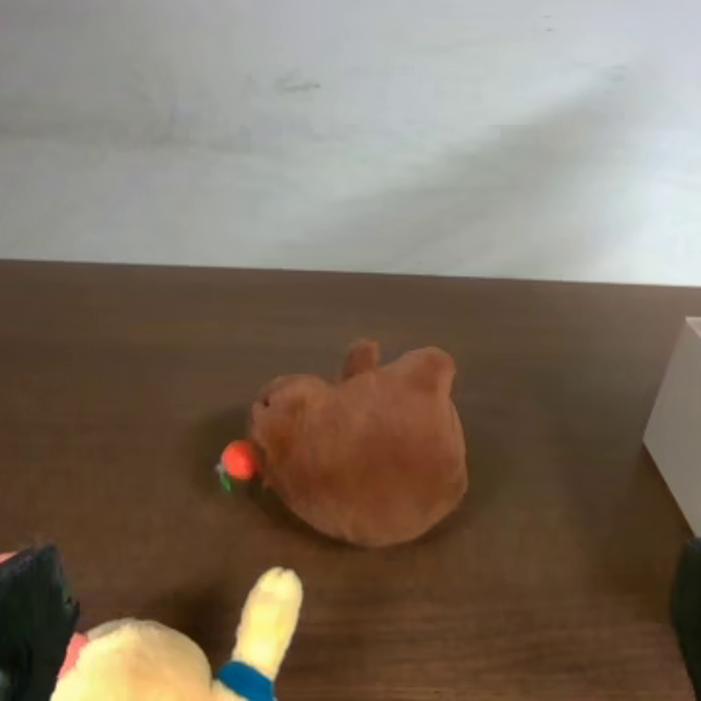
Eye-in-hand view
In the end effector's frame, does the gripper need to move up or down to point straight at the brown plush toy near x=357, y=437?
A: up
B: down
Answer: B
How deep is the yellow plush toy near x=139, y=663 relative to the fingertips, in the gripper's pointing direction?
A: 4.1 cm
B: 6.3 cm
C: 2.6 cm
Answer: B
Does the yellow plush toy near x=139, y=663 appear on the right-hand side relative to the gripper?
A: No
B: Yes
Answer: A
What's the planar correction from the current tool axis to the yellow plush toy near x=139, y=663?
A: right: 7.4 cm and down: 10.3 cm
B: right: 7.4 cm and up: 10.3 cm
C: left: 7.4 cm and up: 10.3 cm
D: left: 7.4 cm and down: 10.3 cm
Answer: D
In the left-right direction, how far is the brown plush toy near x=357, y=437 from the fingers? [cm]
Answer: Left: 0.9 cm.
